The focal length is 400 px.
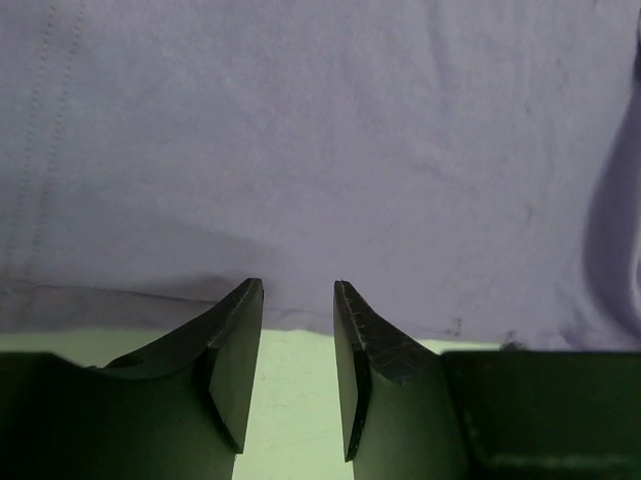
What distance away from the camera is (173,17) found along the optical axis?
12.9cm

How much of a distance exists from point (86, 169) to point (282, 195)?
7.7 centimetres

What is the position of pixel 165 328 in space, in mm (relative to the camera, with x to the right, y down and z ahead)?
(-63, 36, 160)

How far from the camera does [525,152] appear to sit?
0.970ft

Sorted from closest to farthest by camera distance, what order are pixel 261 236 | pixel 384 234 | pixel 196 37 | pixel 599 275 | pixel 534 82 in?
pixel 196 37, pixel 261 236, pixel 384 234, pixel 534 82, pixel 599 275

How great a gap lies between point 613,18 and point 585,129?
0.272 ft

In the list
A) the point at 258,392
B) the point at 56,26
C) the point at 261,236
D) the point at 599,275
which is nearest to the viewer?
the point at 56,26

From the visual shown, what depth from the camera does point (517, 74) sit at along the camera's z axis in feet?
0.851

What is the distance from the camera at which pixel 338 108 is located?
18.1 cm

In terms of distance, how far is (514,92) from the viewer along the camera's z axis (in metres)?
0.264

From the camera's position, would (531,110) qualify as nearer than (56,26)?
No

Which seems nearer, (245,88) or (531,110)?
(245,88)

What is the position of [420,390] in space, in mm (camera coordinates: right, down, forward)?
(10, 15, 40)

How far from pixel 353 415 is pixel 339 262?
0.139 meters

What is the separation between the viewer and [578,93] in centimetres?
31.8

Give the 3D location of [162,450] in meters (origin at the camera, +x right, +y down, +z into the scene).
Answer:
(-0.024, 0.032, 0.059)

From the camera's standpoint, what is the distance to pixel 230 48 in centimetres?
14.3

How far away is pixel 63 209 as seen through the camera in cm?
12.6

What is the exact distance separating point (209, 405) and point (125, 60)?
0.355 feet

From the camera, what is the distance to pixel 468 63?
22.7 centimetres

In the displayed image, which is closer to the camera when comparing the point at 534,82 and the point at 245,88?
the point at 245,88

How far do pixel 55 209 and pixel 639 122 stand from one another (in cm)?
50.4
